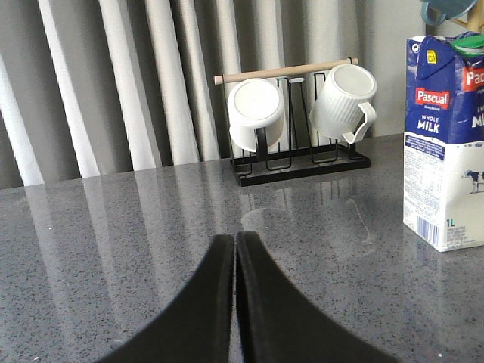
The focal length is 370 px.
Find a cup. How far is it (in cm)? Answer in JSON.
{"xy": [346, 94], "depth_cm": 54.9}
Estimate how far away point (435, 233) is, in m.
0.36
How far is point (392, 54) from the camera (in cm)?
77.7
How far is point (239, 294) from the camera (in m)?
0.10
